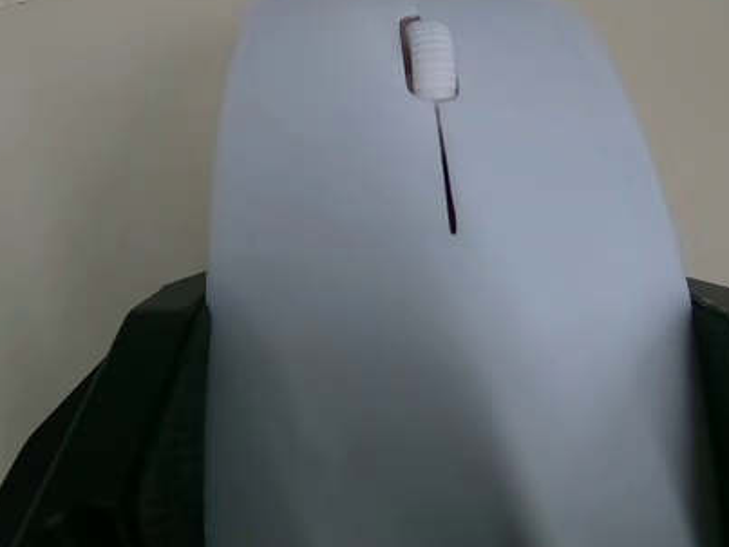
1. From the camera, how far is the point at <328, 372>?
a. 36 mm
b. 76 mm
b
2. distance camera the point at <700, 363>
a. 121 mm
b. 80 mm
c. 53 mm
b
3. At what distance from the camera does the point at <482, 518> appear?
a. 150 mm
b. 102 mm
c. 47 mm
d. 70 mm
d
